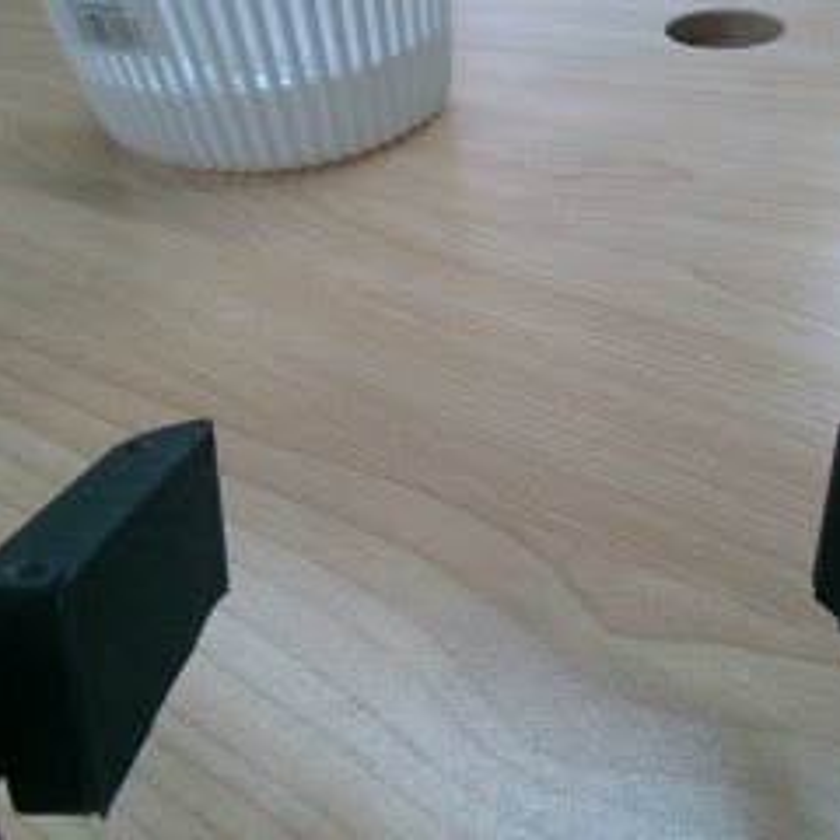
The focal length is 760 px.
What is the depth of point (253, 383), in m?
0.191
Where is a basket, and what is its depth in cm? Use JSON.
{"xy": [257, 78], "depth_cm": 24.2}
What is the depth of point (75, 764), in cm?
6.5
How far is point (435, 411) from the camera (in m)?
0.177
